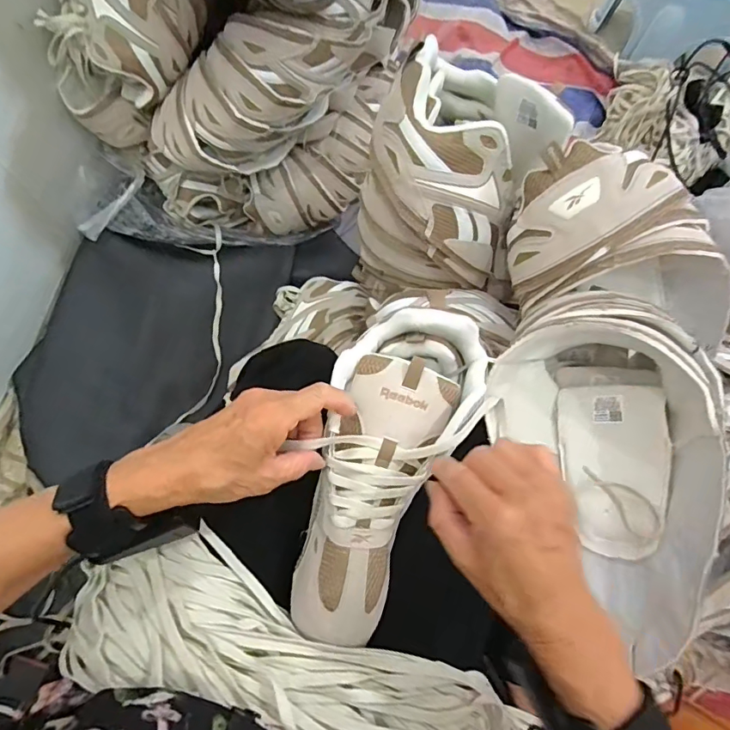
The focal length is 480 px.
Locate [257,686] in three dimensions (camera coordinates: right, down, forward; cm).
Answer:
(-7.5, 22.3, 33.5)

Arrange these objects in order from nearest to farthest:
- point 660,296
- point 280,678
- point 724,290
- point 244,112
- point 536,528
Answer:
point 536,528
point 280,678
point 724,290
point 660,296
point 244,112

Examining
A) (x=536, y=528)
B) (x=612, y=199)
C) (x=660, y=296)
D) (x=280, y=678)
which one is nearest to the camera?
(x=536, y=528)

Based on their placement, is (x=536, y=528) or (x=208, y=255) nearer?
(x=536, y=528)

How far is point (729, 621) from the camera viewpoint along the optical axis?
54.9cm

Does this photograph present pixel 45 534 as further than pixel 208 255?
No

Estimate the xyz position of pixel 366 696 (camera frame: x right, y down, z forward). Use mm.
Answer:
(1, 229, 335)

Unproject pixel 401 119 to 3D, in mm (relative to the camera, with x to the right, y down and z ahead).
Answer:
(33, -221, 436)

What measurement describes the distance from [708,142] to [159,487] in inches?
40.20

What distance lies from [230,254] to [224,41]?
0.939 feet

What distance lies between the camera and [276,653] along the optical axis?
35.6 centimetres

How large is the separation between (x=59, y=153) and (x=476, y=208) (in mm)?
612

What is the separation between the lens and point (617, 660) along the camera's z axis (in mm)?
262

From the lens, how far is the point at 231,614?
0.356m

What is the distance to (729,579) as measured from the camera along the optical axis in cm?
52.1

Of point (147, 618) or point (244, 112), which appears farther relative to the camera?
point (244, 112)

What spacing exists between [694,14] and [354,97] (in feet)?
2.071

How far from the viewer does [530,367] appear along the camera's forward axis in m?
0.445

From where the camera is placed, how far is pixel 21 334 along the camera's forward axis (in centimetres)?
73.5

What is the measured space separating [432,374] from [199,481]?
183 mm

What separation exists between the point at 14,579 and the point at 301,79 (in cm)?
60.7

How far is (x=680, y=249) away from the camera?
42.6 cm

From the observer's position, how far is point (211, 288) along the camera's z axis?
0.744m
